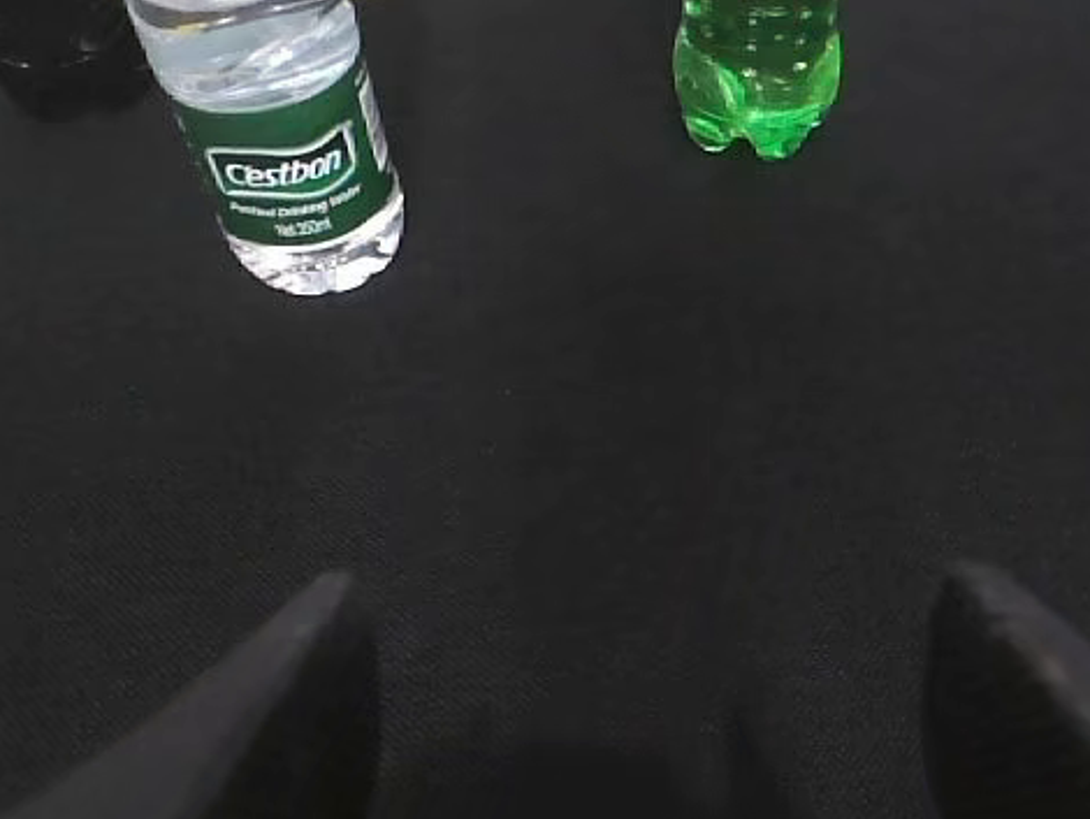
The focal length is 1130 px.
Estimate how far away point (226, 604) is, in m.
0.29
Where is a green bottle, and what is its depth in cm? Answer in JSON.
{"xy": [761, 19], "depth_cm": 35.9}
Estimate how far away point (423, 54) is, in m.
0.43
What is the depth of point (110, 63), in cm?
41.0
